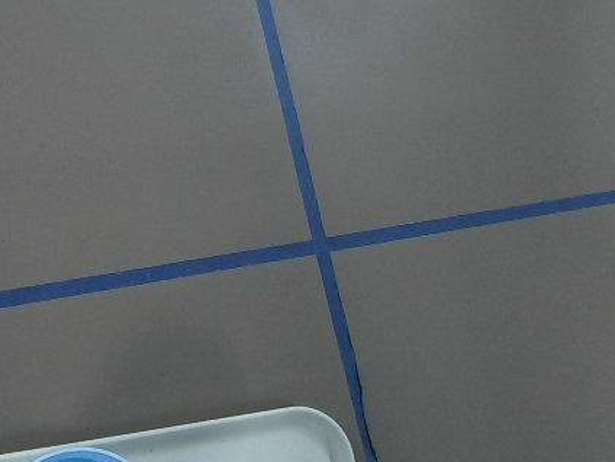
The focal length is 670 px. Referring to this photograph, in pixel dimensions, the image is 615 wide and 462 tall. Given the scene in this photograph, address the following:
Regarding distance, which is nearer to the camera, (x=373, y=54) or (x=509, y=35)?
(x=373, y=54)

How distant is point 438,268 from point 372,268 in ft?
0.16

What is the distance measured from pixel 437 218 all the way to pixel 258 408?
0.18m

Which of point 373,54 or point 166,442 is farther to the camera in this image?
point 373,54

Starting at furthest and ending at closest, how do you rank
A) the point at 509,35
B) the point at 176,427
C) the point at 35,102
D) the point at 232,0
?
the point at 509,35
the point at 232,0
the point at 35,102
the point at 176,427

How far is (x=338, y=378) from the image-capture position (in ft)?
1.41

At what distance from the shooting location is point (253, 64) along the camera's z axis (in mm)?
467

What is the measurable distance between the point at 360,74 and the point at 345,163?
7.1 centimetres

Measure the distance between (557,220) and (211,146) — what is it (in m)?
0.26

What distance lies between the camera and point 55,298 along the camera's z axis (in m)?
0.39

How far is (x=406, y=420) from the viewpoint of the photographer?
17.18 inches

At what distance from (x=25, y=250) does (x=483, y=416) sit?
310mm

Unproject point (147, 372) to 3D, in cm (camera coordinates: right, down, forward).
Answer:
(-9.4, 8.4, 39.1)

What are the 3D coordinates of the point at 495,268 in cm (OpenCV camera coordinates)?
(13.1, 2.6, 48.7)

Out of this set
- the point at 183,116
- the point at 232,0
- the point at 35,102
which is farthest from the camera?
the point at 232,0

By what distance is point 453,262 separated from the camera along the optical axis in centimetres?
47.7

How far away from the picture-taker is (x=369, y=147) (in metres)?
0.48

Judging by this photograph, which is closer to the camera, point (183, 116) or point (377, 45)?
point (183, 116)

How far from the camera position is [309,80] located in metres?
0.48

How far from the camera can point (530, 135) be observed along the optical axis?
0.53 meters

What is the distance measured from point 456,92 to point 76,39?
0.28 m

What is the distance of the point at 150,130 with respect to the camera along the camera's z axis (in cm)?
43.0

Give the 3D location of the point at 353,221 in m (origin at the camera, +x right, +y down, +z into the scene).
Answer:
(0.031, -0.006, 0.461)
